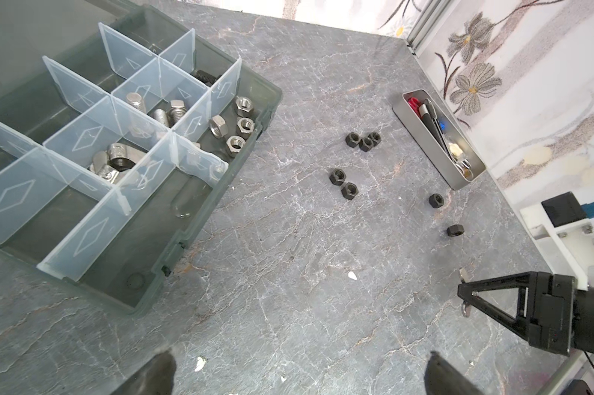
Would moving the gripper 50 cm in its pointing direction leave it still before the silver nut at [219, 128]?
No

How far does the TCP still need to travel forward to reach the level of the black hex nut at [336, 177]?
Looks like 30.0 cm.

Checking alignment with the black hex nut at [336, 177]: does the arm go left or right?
I'm going with right.

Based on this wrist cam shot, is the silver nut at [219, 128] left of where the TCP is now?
Yes

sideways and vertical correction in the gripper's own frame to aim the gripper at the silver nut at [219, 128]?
The gripper should go 9.4 cm to the left and 4.5 cm up.

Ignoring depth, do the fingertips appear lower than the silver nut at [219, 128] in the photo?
Yes.

